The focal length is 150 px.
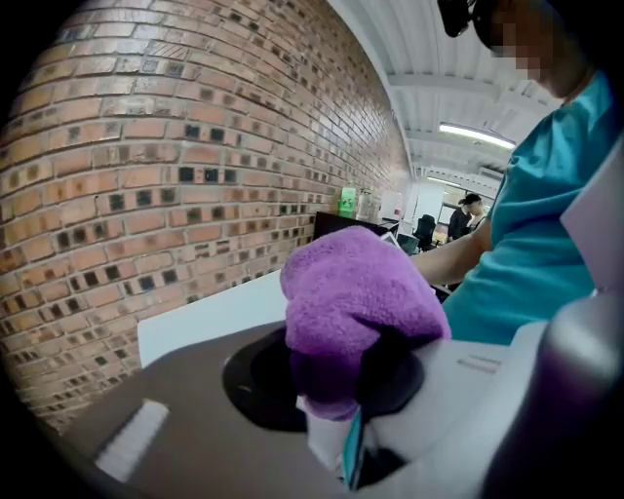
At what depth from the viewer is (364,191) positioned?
72.2 cm

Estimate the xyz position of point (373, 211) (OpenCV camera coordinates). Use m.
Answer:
(0.725, -0.417, 1.700)

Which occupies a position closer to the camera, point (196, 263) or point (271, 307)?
point (196, 263)

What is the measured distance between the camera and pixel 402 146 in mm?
2163

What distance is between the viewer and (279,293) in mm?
573

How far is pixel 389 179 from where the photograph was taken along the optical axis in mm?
1925

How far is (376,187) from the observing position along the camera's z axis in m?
1.557

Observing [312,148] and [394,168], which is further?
[394,168]

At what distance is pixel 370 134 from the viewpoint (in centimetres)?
107.4

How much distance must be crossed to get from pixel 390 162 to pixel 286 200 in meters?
1.898

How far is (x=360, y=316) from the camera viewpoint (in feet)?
0.210

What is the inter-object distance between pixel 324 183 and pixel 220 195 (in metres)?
0.562

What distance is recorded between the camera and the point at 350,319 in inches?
2.54

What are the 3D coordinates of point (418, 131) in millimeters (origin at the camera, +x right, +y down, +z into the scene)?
(2173, -2403, 2212)

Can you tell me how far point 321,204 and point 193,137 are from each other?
2.219 feet

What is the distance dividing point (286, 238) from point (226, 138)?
0.478 meters

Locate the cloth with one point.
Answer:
(356, 296)

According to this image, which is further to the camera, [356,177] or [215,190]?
[356,177]
